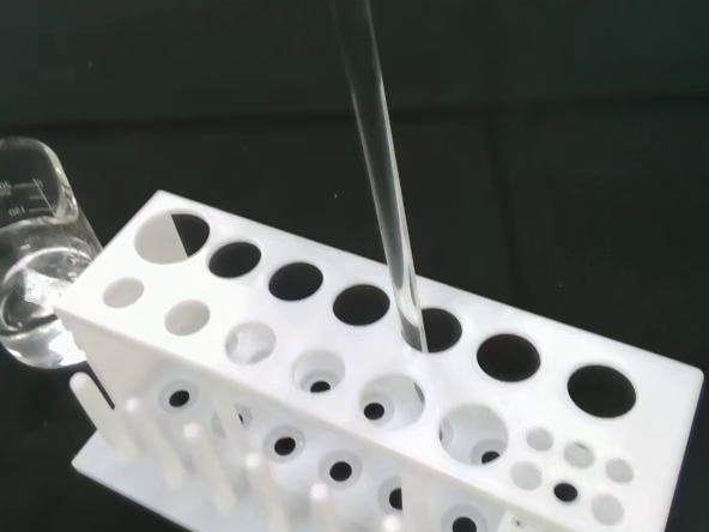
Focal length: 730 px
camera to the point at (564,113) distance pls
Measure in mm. Maybe 470mm.
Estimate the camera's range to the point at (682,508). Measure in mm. Approximately 304mm.
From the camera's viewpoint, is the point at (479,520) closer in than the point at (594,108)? Yes
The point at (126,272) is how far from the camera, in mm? Maybe 290mm.
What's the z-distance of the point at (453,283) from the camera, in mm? Close to 388mm.
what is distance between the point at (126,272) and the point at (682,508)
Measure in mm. 245mm
